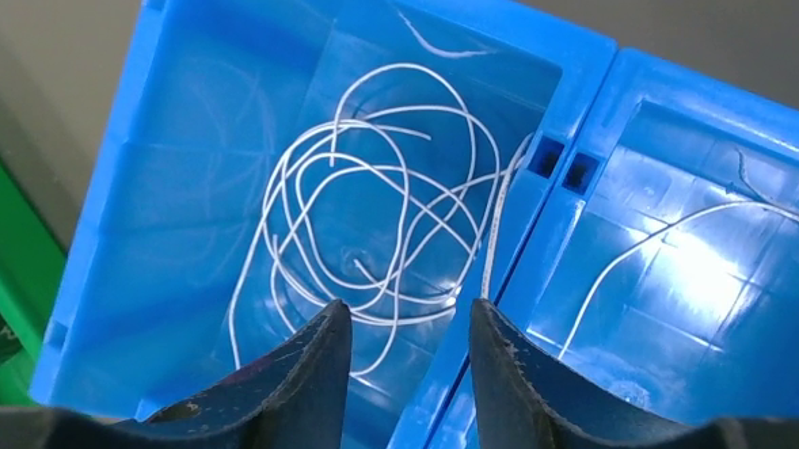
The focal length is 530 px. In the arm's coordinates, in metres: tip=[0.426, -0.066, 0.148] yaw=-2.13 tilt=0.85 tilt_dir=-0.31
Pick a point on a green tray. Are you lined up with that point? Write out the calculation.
Green tray: at (26, 259)
Where the gripper would land if it went straight down: (479, 265)
Error right in the picture ~ -0.259 m
Error up in the picture ~ -0.002 m
Picture right, in the arm's axes = (cos(yaw), sin(yaw)) = (cos(-2.13), sin(-2.13)) = (-0.531, -0.848)
Picture up, in the arm's axes = (-sin(yaw), cos(yaw)) = (0.848, -0.531)
Move = error right * picture right + error up * picture up = -0.259 * (-0.531, -0.848) + (-0.002) * (0.848, -0.531) = (0.136, 0.221) m
New position = tip + move = (0.426, -0.066) + (0.136, 0.221) = (0.562, 0.155) m
Distance to move = sqrt(0.136**2 + 0.221**2) = 0.259 m
Lined up (within 0.02 m)? 0.259 >= 0.02, so no
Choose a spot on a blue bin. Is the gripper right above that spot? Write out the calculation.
Blue bin: at (267, 12)
Where the gripper would land if it went straight down: (479, 265)
Error right in the picture ~ -0.079 m
Error up in the picture ~ 0.109 m
Picture right, in the arm's axes = (cos(yaw), sin(yaw)) = (cos(-2.13), sin(-2.13)) = (-0.531, -0.848)
Picture up, in the arm's axes = (-sin(yaw), cos(yaw)) = (0.848, -0.531)
Move = error right * picture right + error up * picture up = -0.079 * (-0.531, -0.848) + 0.109 * (0.848, -0.531) = (0.134, 0.009) m
New position = tip + move = (0.426, -0.066) + (0.134, 0.009) = (0.560, -0.057) m
Distance to move = sqrt(0.134**2 + 0.009**2) = 0.134 m
Lined up (within 0.02 m)? 0.134 >= 0.02, so no
